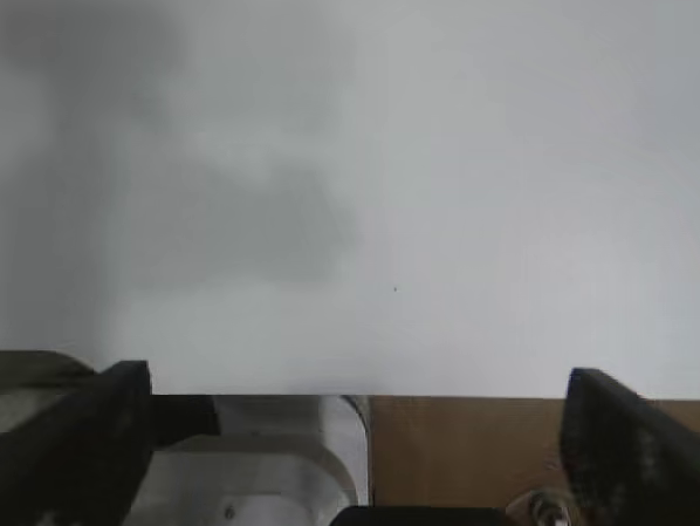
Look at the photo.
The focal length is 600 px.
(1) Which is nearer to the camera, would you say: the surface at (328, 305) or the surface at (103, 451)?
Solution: The surface at (103, 451).
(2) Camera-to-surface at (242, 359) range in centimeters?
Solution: About 32.5 cm.
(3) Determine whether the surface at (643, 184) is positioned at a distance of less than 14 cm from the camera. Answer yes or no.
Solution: No.
